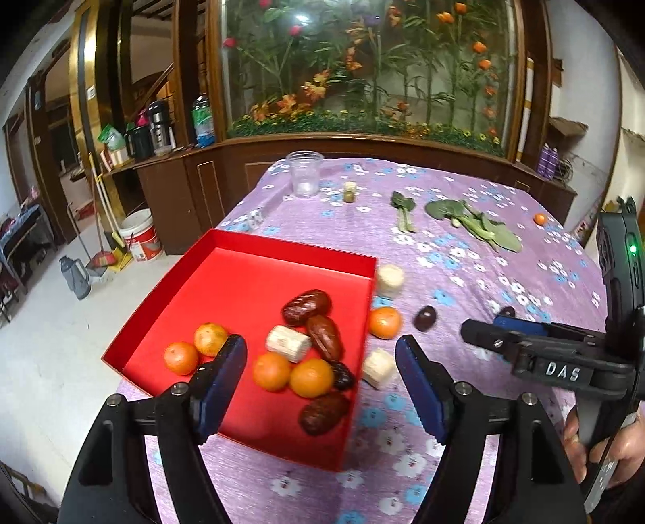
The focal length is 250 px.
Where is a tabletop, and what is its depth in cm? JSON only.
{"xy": [464, 282], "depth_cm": 30.4}
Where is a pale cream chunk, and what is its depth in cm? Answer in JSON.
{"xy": [287, 344], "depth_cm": 20.8}
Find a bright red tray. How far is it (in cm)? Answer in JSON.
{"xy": [242, 278], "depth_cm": 30.3}
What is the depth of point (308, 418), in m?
0.161
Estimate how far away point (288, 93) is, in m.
1.106
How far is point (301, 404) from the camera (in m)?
0.189
